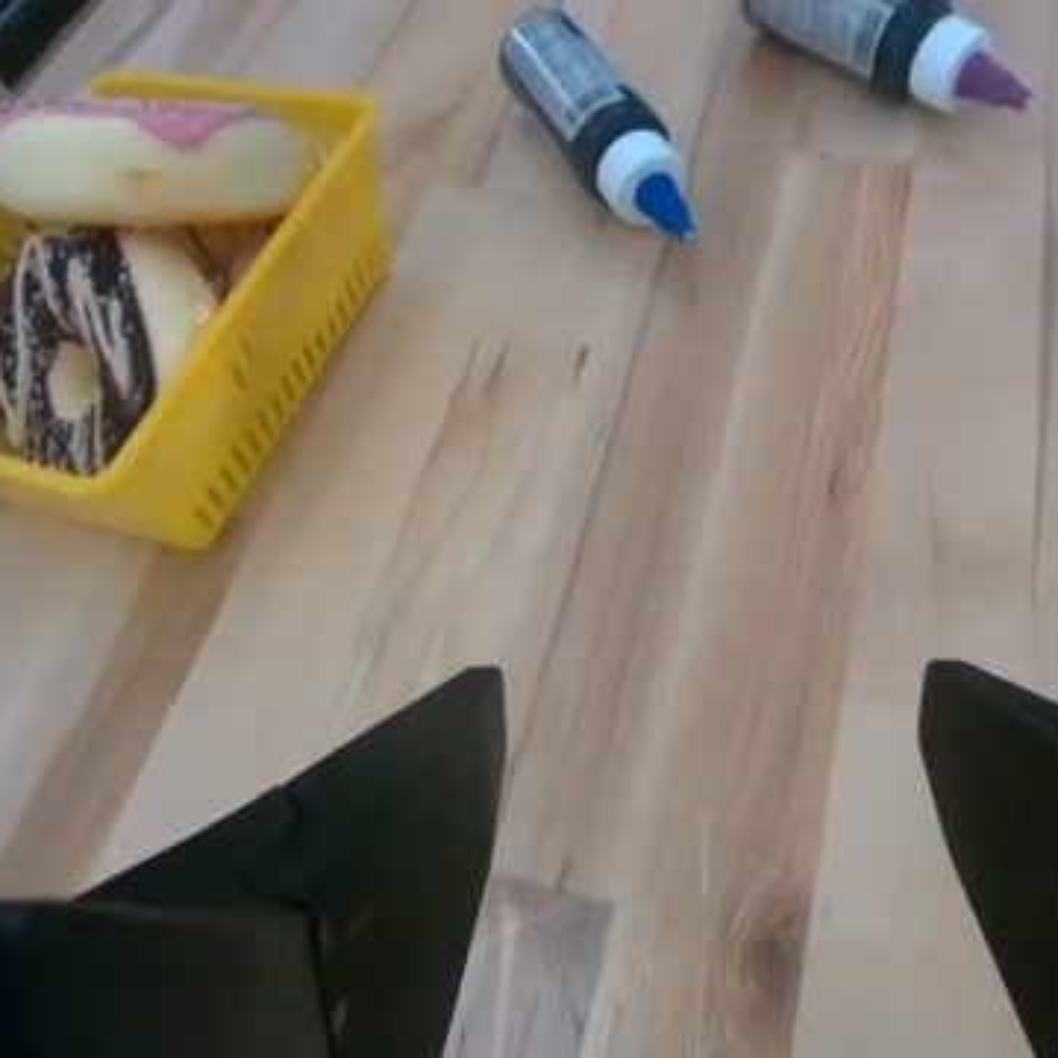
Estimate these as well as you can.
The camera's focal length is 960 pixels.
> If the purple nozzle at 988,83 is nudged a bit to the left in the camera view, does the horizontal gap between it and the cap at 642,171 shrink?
Yes
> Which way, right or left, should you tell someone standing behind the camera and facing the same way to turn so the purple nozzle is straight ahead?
Right
